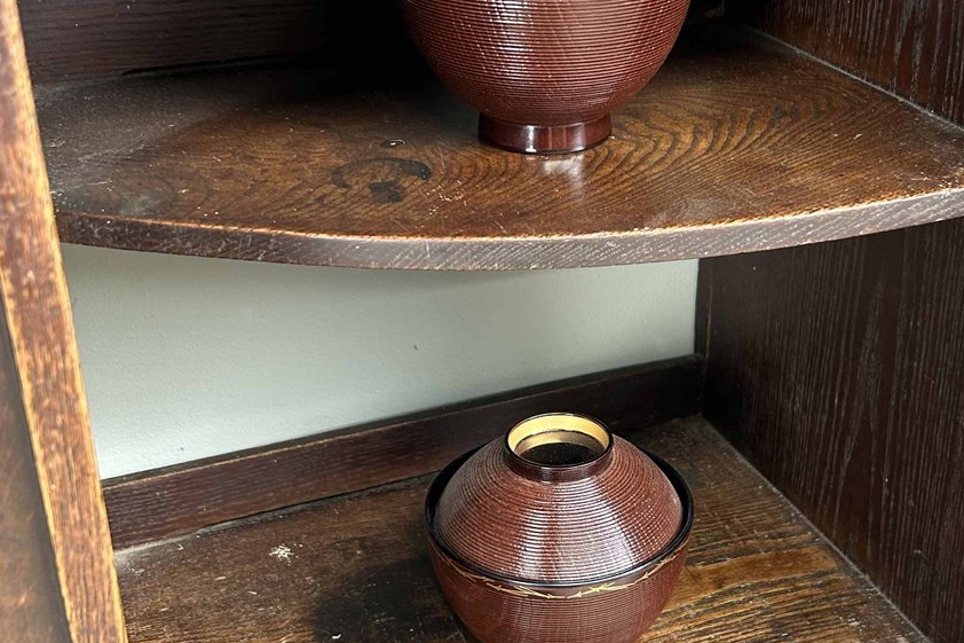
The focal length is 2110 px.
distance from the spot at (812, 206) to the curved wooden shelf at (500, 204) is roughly 11.0 centimetres
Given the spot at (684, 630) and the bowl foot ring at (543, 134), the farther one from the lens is the spot at (684, 630).
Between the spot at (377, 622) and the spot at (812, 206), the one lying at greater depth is the spot at (377, 622).
